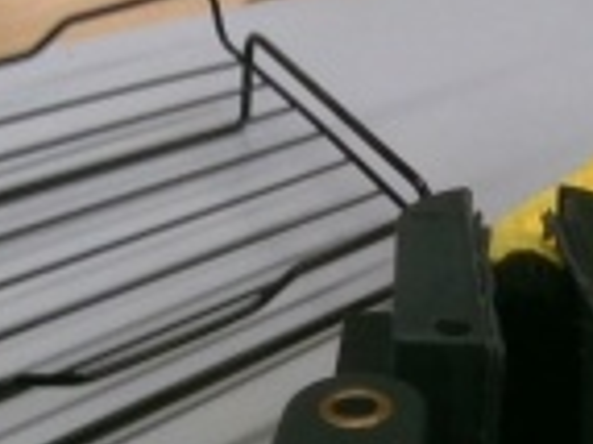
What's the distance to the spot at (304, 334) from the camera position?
29.6 cm

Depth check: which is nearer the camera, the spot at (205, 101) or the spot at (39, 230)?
the spot at (39, 230)

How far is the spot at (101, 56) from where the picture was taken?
41.0 cm

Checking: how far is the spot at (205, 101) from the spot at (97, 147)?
5.4 cm

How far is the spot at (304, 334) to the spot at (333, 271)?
3.2 cm

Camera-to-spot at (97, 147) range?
36.1 cm

